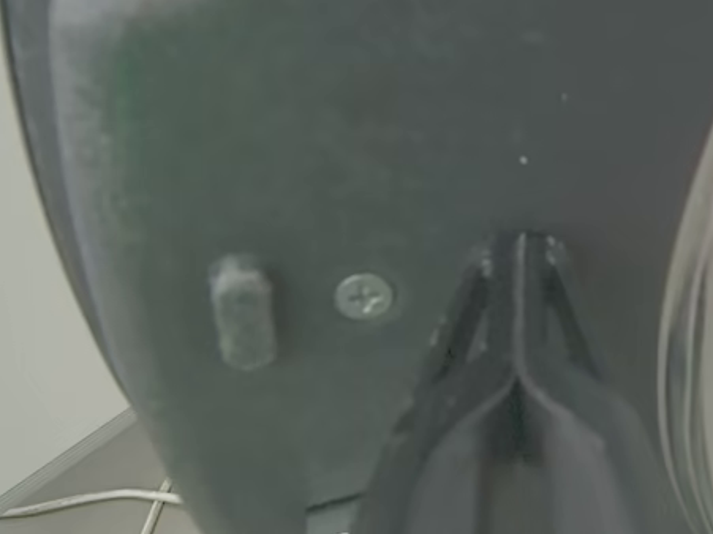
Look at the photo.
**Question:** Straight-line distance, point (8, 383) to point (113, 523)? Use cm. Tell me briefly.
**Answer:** The estimated distance from point (113, 523) to point (8, 383) is 18 cm.

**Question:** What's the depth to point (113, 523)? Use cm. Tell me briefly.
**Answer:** From the lens, point (113, 523) is about 81 cm away.

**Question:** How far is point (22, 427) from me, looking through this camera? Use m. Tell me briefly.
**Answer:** The camera sees point (22, 427) at a depth of 0.74 m.

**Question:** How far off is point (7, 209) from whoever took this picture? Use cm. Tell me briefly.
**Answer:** From the lens, point (7, 209) is about 63 cm away.

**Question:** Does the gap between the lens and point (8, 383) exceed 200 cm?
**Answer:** No.

